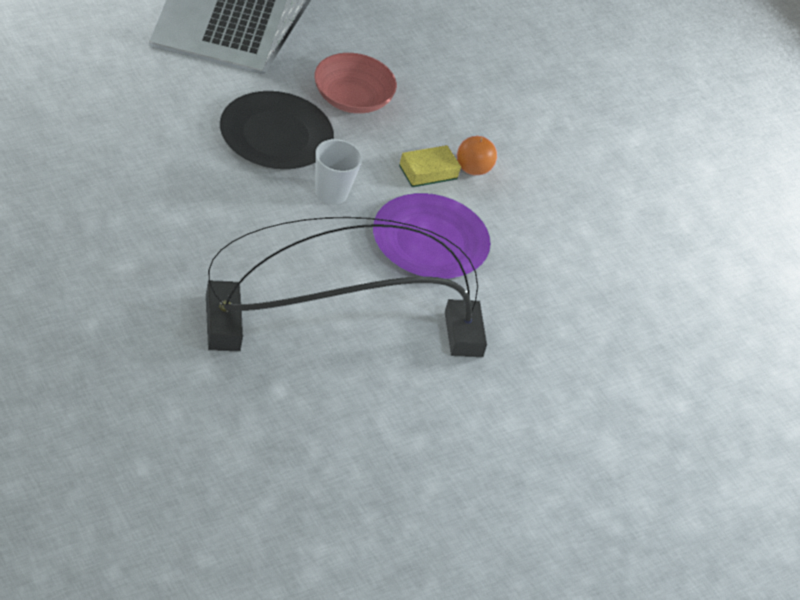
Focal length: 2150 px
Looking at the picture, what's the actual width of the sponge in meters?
0.07
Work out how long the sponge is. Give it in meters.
0.11
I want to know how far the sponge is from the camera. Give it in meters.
4.05
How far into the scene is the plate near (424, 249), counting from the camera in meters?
3.94
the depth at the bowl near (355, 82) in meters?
4.22
